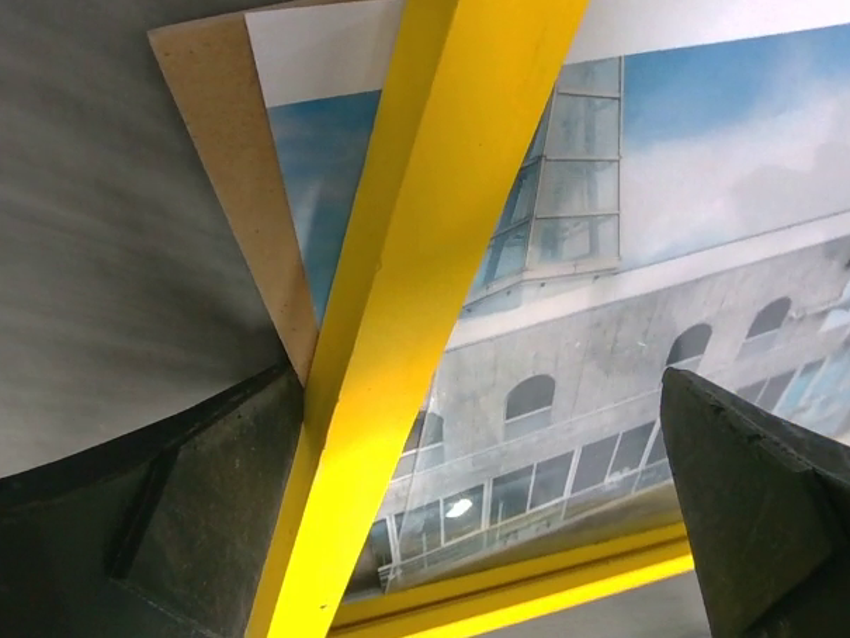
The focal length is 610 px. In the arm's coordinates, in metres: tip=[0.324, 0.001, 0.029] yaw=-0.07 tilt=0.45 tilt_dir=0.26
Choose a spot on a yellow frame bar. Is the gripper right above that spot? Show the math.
Yellow frame bar: pixel (492, 13)
Spot straight below the gripper: (458, 340)
Error right in the image ≈ 0.001 m
Error up in the image ≈ 0.084 m
Image right, in the arm's axes = (cos(yaw), sin(yaw)) = (cos(-0.07), sin(-0.07)) = (0.998, -0.070)
Image up, in the arm's axes = (-sin(yaw), cos(yaw)) = (0.070, 0.998)
Move = error right · image right + error up · image up = 0.001 · (0.998, -0.070) + 0.084 · (0.070, 0.998) = (0.007, 0.084) m
New position = tip + move = (0.324, 0.001) + (0.007, 0.084) = (0.331, 0.085) m
Length of the move = √(0.007² + 0.084²) = 0.084 m
Lined up (within 0.02 m)? 0.084 ≥ 0.02, so no
